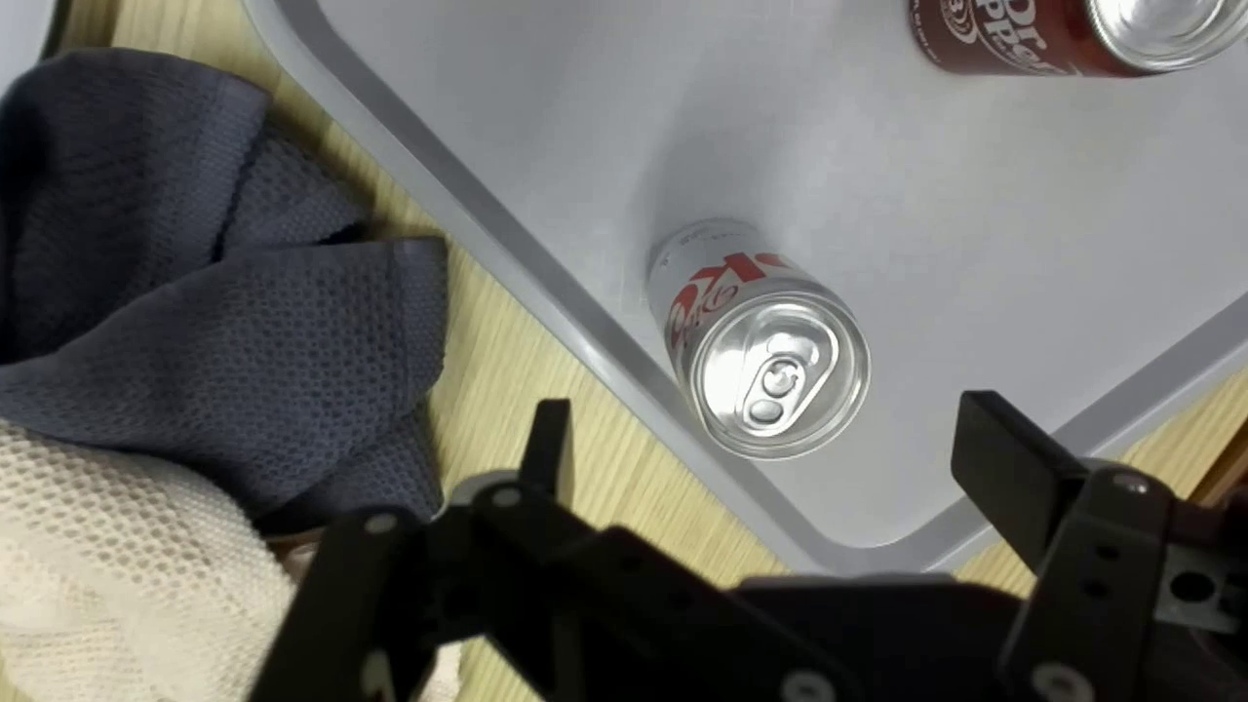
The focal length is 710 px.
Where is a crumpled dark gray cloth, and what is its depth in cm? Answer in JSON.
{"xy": [292, 342], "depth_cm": 26.9}
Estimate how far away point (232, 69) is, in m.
0.27
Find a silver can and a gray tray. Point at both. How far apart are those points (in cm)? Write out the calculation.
Silver can: at (756, 332), depth ≈ 20.3 cm
Gray tray: at (976, 214), depth ≈ 30.4 cm
Offset in the image plane ≈ 12.3 cm
Depth offset = 30.4 - 20.3 = 10.1 cm
Straight-line distance = √(offset in the image plane² + depth offset²) = √(12.3² + 10.1²) = 15.9 cm
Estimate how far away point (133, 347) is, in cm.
24.0
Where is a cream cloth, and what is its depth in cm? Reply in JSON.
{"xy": [106, 556], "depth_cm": 24.8}
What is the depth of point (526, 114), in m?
0.28
